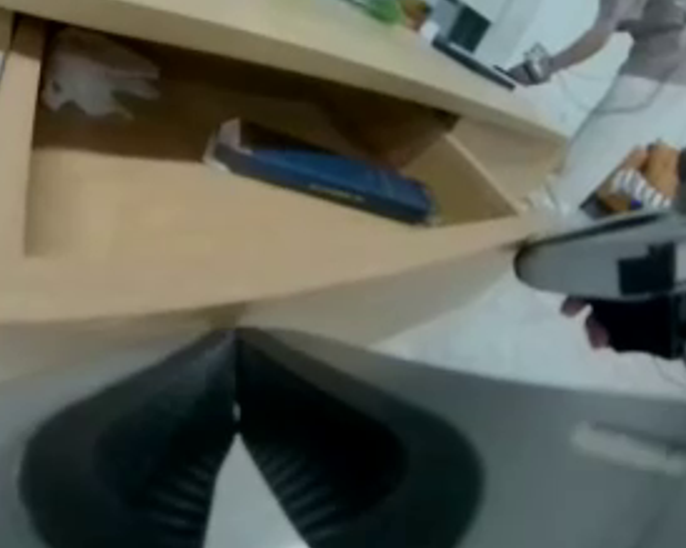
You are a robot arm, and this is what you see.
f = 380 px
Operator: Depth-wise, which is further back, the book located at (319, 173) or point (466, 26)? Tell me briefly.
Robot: Point (466, 26) sits farther back.
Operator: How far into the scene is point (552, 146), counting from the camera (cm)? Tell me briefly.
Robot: It's about 54.0 centimeters away.
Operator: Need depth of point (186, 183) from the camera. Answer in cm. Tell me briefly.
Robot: 20.9 centimeters.
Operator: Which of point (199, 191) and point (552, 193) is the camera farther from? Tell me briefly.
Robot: Point (552, 193) is deeper.
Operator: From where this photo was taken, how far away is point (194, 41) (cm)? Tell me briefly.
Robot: Approximately 12.9 centimeters.
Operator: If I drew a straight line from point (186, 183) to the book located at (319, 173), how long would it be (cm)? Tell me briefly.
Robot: I'd say 9.6 centimeters.
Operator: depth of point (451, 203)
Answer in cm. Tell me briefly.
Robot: The depth is 34.2 centimeters.
